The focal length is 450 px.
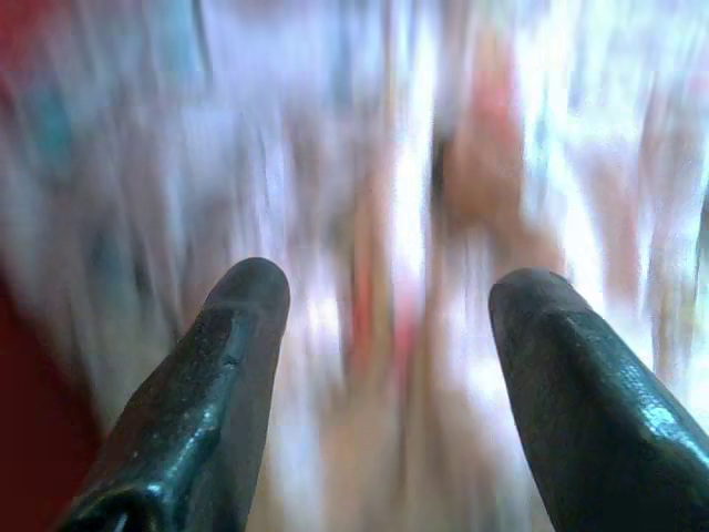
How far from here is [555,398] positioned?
7.0 centimetres

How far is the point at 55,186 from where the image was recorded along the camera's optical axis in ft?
1.001

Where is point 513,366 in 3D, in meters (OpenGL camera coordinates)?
(0.032, -0.020, -0.088)

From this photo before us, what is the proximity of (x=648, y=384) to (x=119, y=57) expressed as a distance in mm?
351

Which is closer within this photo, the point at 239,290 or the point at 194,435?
the point at 194,435

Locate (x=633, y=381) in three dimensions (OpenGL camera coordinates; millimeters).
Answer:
(38, -16, -60)

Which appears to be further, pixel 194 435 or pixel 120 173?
pixel 120 173

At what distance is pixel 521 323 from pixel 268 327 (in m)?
0.048

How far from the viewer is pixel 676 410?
0.057m

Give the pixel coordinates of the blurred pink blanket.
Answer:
[421,166]

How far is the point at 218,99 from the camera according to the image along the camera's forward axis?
1.053 ft

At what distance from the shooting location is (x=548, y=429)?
7.2 centimetres

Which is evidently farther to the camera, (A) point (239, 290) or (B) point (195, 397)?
(A) point (239, 290)

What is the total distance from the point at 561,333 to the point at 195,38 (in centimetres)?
34.2

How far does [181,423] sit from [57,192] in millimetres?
316

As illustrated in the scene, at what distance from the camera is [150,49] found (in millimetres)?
310

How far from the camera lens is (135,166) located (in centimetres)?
30.4

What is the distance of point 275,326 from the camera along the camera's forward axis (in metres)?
0.089
